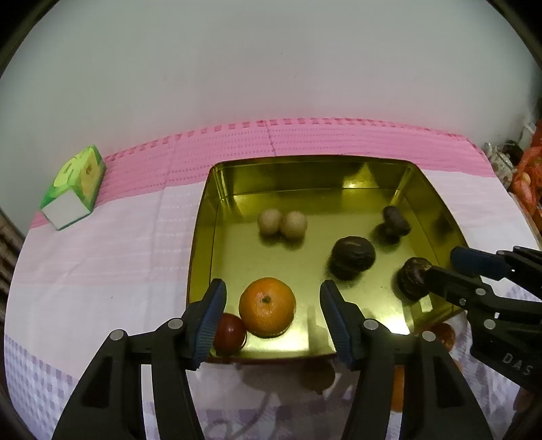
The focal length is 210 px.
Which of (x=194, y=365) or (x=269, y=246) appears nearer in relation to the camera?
(x=194, y=365)

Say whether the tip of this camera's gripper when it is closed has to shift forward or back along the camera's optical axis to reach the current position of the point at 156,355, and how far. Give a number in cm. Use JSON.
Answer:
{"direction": "back", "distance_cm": 7.6}

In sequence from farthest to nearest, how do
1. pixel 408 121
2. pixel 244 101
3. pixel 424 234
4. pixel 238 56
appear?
pixel 408 121, pixel 244 101, pixel 238 56, pixel 424 234

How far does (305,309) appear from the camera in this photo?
0.16m

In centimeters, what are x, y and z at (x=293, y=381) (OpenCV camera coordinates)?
(1.7, 11.4, 12.4)

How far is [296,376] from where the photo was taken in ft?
0.42

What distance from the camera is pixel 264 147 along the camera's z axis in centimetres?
30.0

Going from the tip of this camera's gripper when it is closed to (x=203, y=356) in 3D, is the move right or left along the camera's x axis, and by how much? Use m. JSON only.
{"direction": "left", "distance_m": 0.027}

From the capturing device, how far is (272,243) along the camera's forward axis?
19.7 cm

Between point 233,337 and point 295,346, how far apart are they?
0.05 metres

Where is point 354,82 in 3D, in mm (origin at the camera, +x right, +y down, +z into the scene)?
(157, -277, 301)

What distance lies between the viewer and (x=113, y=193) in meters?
0.26

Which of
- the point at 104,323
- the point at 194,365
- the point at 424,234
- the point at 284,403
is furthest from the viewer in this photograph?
the point at 424,234

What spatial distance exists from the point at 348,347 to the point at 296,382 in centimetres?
8.9

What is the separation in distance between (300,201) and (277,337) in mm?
144

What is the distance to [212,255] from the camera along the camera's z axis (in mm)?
190

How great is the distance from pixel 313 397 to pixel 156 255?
0.19 m

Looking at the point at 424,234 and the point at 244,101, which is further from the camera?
the point at 244,101

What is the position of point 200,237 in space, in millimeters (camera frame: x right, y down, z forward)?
(-55, 7, 154)

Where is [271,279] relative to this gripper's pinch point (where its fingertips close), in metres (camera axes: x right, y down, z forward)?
(0.000, 0.001, 0.013)

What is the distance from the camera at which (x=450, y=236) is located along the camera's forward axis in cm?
15.2

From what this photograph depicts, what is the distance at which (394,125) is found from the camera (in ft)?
1.16

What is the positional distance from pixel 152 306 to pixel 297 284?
134 millimetres

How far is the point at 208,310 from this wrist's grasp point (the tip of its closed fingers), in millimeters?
52

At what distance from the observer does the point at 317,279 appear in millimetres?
175

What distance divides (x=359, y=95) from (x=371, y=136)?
0.307 ft

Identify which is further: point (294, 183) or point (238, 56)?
point (238, 56)
